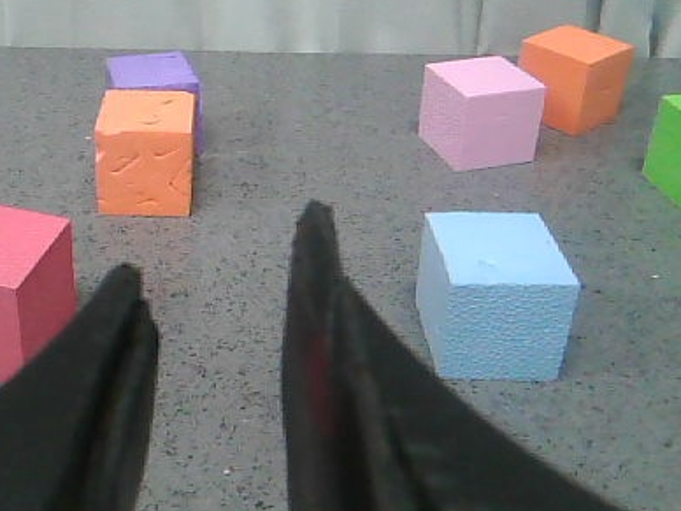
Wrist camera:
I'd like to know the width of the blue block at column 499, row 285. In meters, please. 0.085m
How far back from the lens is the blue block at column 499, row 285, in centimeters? 40.2cm
